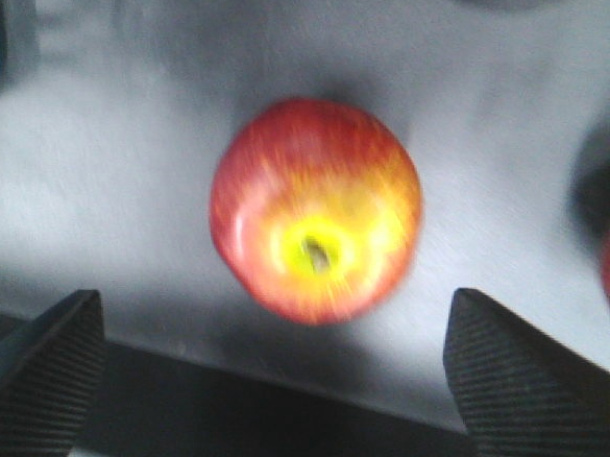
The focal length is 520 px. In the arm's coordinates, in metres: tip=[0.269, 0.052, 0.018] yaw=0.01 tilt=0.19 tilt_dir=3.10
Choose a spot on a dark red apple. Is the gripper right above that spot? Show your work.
Dark red apple: at (317, 210)
Going straight down, the gripper lands at: (303, 264)
Offset right in the image ≈ 0.003 m
Offset up in the image ≈ 0.016 m
Image right, in the arm's axes = (cos(yaw), sin(yaw)) = (cos(0.01), sin(0.01)) = (1.000, 0.010)
Image up, in the arm's axes = (-sin(yaw), cos(yaw)) = (-0.010, 1.000)
Move = offset right × image right + offset up × image up = 0.003 × (1.000, 0.010) + 0.016 × (-0.010, 1.000) = (0.003, 0.016) m
Target = tip + move = (0.269, 0.052) + (0.003, 0.016) = (0.272, 0.068) m
Length of the move = √(0.003² + 0.016²) = 0.016 m
Lined up (within 0.02 m)? 0.016 < 0.02, so yes
